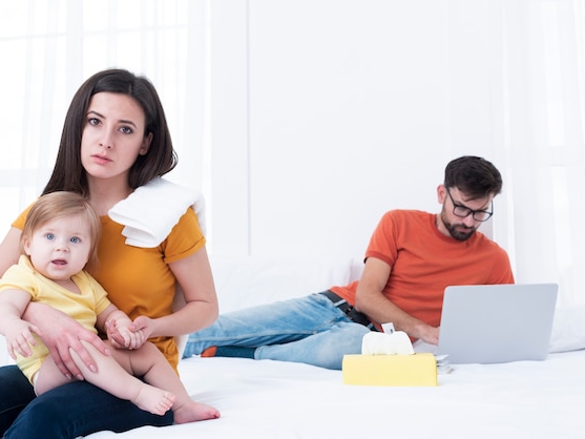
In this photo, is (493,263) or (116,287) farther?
(493,263)

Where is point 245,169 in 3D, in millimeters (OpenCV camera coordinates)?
(-217, -229, 3394)

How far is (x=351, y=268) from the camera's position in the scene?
3133 millimetres

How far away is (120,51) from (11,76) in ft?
1.91

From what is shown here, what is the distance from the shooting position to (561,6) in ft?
10.0

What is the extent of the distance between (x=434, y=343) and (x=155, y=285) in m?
1.16

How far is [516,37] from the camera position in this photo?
3.10 metres

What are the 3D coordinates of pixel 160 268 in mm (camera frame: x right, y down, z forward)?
(-297, 110, 1655)

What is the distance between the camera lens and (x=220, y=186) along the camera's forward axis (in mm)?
3414

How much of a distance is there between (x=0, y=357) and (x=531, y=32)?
2.79 m

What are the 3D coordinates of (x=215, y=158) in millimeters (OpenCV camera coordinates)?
(-355, -285, 3425)

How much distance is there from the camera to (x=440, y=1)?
320 cm

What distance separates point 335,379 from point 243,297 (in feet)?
3.21

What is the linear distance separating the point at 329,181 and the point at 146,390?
1997 mm

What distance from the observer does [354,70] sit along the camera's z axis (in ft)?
10.8

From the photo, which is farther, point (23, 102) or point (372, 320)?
point (23, 102)

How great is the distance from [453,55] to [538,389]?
1.79m

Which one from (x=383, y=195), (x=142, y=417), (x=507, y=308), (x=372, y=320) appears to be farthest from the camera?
(x=383, y=195)

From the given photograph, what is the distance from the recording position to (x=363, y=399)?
1.59 m

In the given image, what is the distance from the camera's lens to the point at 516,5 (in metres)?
3.11

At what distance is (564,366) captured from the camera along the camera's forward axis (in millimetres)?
2187

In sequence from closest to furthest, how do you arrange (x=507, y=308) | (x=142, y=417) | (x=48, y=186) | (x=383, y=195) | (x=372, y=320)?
(x=142, y=417) < (x=48, y=186) < (x=507, y=308) < (x=372, y=320) < (x=383, y=195)

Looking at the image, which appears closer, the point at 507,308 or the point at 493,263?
the point at 507,308
